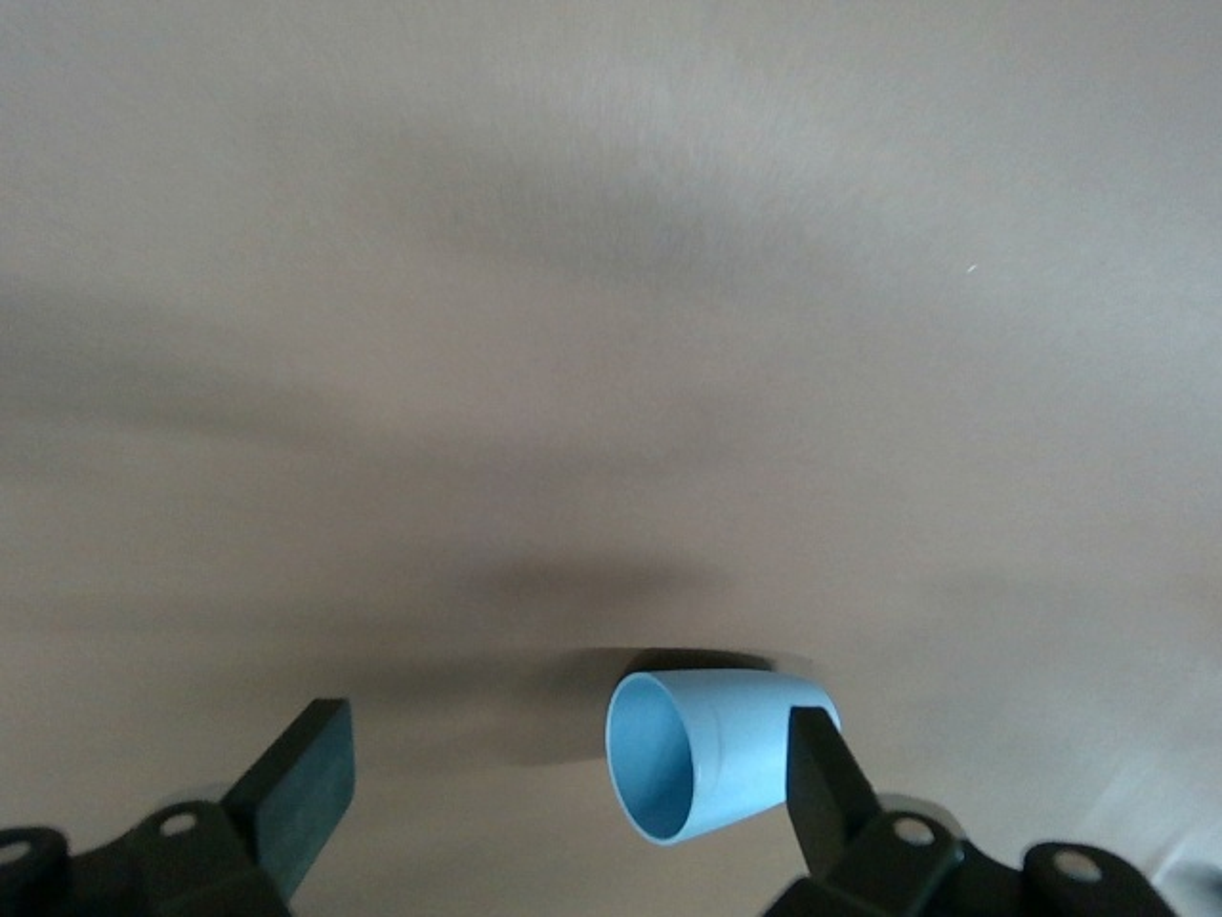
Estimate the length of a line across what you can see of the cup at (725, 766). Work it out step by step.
True size: about 6.8 cm
Edge pixels: (719, 669), (729, 823)
Apparent size = sqrt((729 - 719)^2 + (823 - 669)^2) = 154 px
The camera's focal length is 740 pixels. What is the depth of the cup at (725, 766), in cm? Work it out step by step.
Distance from the camera = focal length * true size / apparent size = 740 * 6.8 / 154 = 32.7 cm
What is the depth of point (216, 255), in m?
0.23
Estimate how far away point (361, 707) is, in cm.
32.7
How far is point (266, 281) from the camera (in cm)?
23.5
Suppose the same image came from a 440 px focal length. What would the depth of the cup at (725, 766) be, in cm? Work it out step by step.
Distance from the camera = focal length * true size / apparent size = 440 * 6.8 / 154 = 19.4 cm
